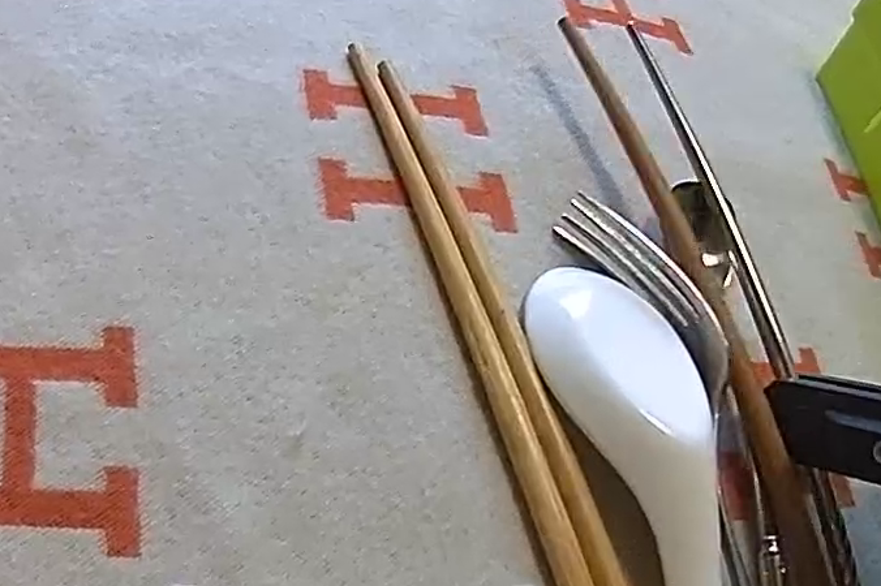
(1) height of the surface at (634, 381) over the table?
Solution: 1.7 cm
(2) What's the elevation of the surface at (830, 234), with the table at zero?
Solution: 0.0 cm
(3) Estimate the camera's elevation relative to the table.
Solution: 14.5 cm
